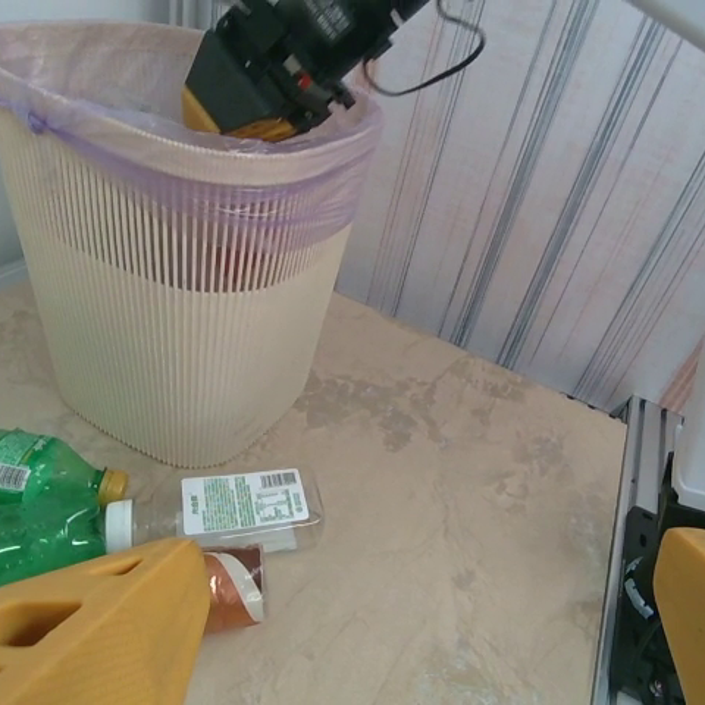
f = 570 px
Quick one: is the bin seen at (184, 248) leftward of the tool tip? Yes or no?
yes
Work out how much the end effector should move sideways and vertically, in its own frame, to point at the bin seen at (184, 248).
Move the gripper 15.4 cm to the left and 3.0 cm down.
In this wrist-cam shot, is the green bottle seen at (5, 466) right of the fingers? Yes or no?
no
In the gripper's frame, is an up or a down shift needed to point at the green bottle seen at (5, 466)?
You'd move down.
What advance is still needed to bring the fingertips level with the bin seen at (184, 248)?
Around 28.3 cm to go.
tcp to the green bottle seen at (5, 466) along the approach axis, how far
Close to 25.3 cm.
